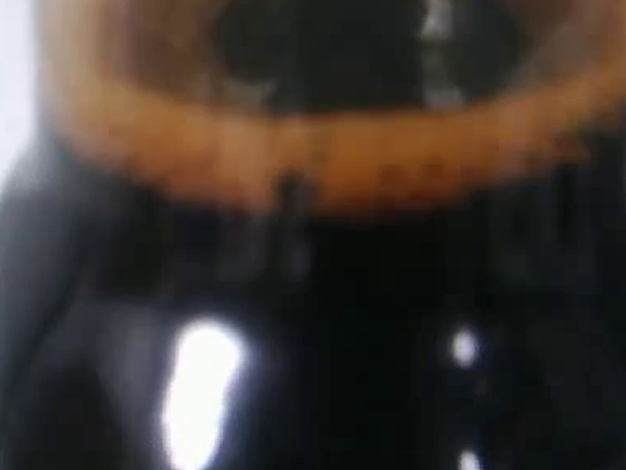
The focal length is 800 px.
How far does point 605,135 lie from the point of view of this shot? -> 343 mm.
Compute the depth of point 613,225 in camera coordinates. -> 305 mm.
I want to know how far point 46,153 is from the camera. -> 359 mm.
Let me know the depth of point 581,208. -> 314 mm.
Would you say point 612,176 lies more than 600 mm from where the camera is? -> No.
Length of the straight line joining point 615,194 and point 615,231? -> 22 mm.
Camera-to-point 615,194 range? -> 317 mm.
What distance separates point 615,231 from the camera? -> 303 mm.
